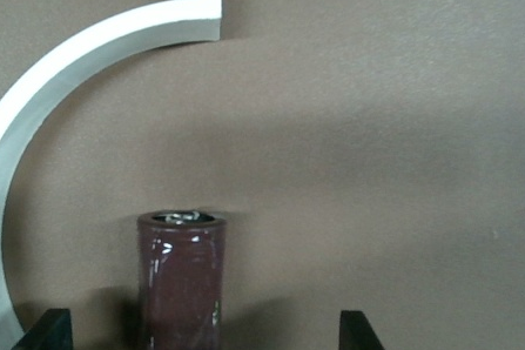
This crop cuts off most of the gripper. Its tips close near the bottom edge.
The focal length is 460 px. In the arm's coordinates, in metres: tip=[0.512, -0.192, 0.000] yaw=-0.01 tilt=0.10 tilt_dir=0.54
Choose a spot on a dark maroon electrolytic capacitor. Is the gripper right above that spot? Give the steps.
Dark maroon electrolytic capacitor: pixel (182, 311)
Spot straight below the gripper: (205, 335)
Gap right in the picture ≈ -0.007 m
Gap up in the picture ≈ 0.017 m
Picture right, in the arm's axes = (cos(yaw), sin(yaw)) = (cos(-0.01), sin(-0.01)) = (1.000, -0.010)
Picture up, in the arm's axes = (-sin(yaw), cos(yaw)) = (0.010, 1.000)
Move = gap right × picture right + gap up × picture up = -0.007 × (1.000, -0.010) + 0.017 × (0.010, 1.000) = (-0.007, 0.017) m
New position = tip + move = (0.512, -0.192) + (-0.007, 0.017) = (0.505, -0.175) m
Length of the move = √((-0.007)² + 0.017²) = 0.018 m
Lined up (within 0.02 m)? 0.018 < 0.02, so yes
